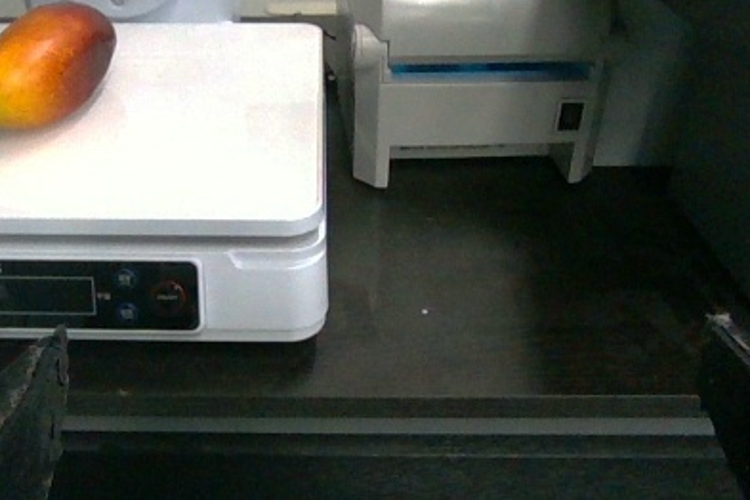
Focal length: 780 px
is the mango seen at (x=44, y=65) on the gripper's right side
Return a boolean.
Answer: False
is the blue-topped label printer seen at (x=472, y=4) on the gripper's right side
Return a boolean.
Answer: True
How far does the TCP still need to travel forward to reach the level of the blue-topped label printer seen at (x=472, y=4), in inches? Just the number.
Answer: 15.9
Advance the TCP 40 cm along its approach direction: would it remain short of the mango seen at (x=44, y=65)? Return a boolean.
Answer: False
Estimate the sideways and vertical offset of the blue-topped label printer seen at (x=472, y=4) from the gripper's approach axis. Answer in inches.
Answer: right: 3.5, down: 3.1
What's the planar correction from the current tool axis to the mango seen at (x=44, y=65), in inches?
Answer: left: 6.2, down: 3.4
